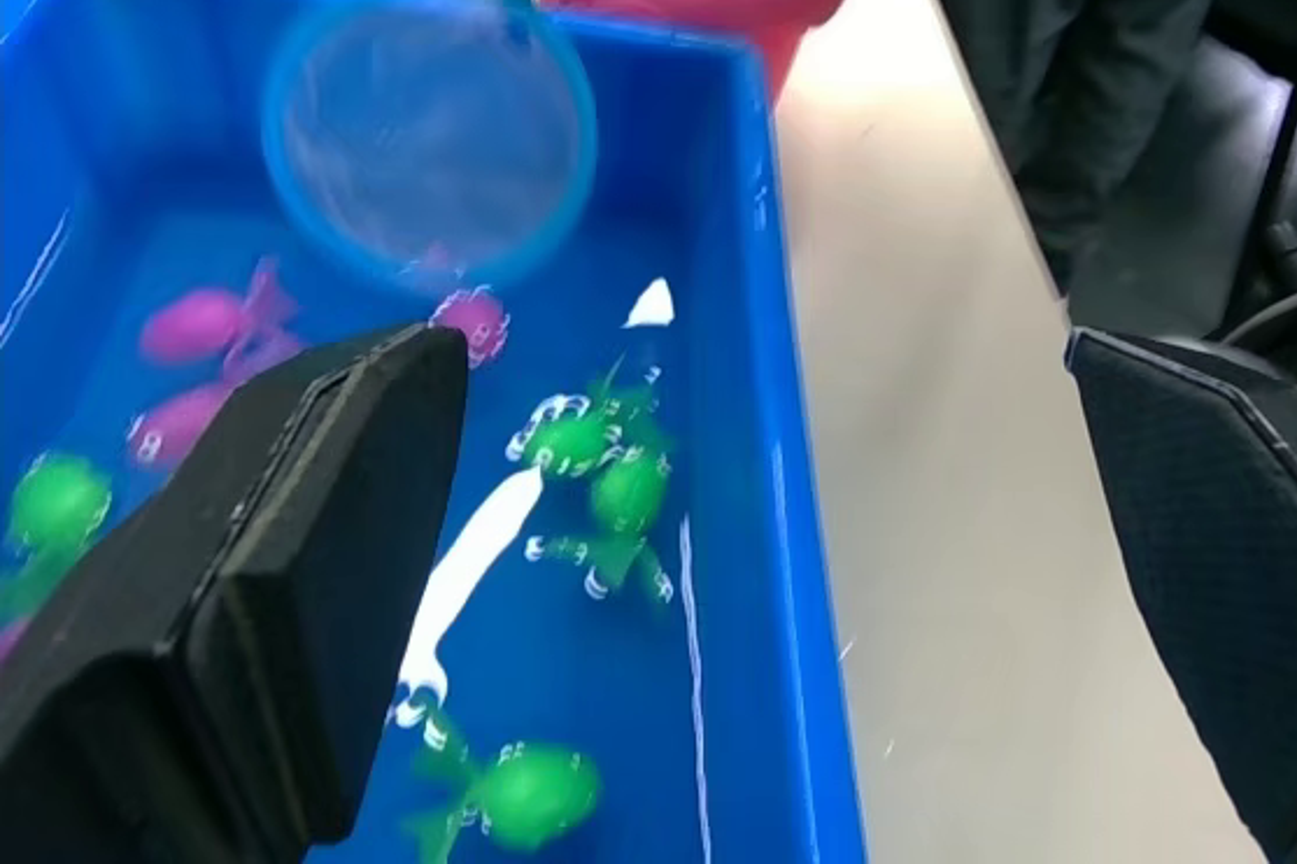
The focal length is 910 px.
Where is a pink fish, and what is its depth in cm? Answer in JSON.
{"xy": [469, 310], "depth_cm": 22.4}
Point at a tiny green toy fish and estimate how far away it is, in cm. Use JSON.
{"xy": [536, 792], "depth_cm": 16.2}
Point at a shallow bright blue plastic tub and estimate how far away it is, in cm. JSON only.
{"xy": [136, 50], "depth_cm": 22.5}
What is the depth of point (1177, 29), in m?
0.926
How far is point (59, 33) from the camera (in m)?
0.208
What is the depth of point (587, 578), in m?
0.203
